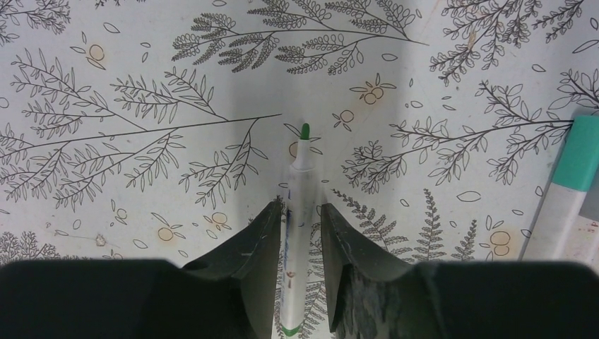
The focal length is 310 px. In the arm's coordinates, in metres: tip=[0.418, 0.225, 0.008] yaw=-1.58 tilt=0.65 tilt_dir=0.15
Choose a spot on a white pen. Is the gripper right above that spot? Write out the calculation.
White pen: pixel (302, 176)
Spot straight below the gripper: (301, 209)
Error right in the picture: about 0.001 m
Error up in the picture: about 0.017 m
Picture right, in the arm's axes = (cos(yaw), sin(yaw)) = (cos(-1.58), sin(-1.58)) = (-0.009, -1.000)
Picture up, in the arm's axes = (-sin(yaw), cos(yaw)) = (1.000, -0.009)
Move = error right * picture right + error up * picture up = 0.001 * (-0.009, -1.000) + 0.017 * (1.000, -0.009) = (0.017, -0.001) m
New position = tip + move = (0.418, 0.225) + (0.017, -0.001) = (0.435, 0.224) m
Length of the move = sqrt(0.017^2 + (-0.001)^2) = 0.017 m
Lined up (within 0.02 m)? 0.017 < 0.02, so yes
